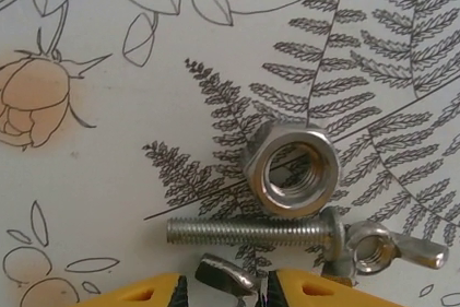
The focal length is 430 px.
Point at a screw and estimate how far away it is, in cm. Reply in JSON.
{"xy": [325, 229], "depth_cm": 9.1}
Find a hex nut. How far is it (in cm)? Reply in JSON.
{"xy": [301, 201], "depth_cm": 8.9}
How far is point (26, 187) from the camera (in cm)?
8.8
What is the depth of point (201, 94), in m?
0.089
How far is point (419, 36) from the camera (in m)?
0.093
